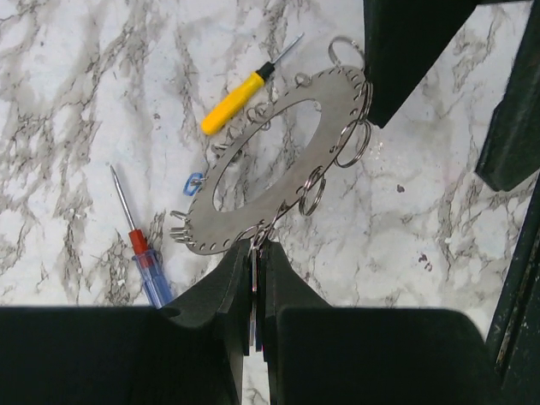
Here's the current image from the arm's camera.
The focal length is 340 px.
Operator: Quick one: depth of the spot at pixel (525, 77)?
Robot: 0.094m.
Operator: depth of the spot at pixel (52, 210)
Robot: 0.369m.
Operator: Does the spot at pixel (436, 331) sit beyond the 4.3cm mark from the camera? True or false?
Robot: False.
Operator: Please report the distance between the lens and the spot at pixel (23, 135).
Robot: 0.372m.
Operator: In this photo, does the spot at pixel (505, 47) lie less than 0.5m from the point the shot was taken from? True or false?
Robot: True.
